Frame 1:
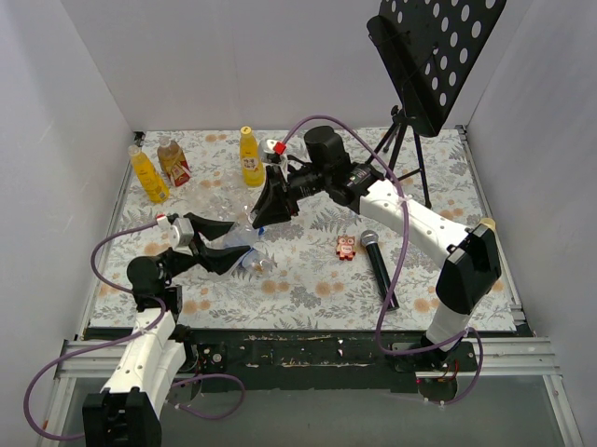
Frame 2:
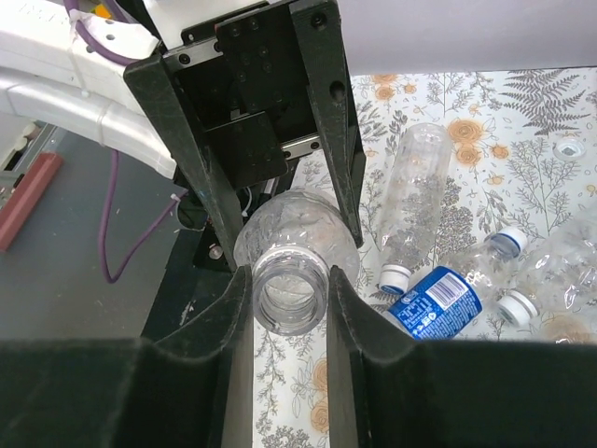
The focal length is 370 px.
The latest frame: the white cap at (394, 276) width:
3.0 centimeters
